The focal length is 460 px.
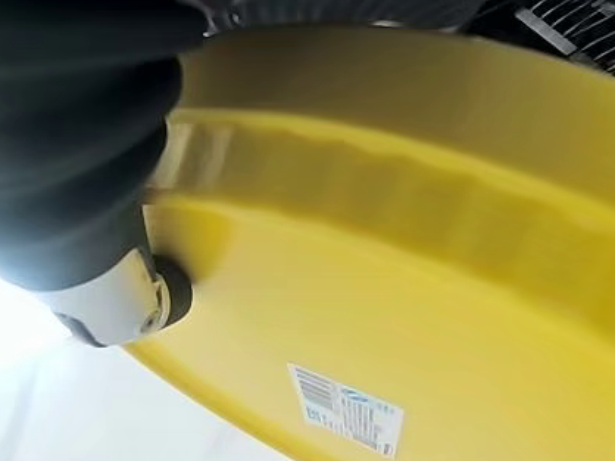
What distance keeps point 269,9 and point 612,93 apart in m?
0.054

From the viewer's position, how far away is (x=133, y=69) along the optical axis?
2.18 inches

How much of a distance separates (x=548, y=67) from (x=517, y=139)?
0.044 feet

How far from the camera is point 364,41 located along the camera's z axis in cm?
7.2

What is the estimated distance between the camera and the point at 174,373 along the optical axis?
185 millimetres

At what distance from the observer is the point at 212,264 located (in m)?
0.113

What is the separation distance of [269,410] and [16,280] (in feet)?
0.460

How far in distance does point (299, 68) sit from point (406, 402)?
103 mm

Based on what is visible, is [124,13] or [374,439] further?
[374,439]

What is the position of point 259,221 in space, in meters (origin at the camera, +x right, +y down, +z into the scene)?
(-0.007, -0.001, 0.069)

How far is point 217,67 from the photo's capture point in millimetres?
79

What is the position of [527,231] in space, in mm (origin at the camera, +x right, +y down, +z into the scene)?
(28, 0, 62)

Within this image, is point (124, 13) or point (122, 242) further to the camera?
point (122, 242)

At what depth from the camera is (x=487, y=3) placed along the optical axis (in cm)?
54.1

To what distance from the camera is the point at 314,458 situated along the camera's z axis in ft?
0.689

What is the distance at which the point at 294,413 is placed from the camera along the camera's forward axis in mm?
183

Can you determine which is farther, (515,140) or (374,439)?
(374,439)
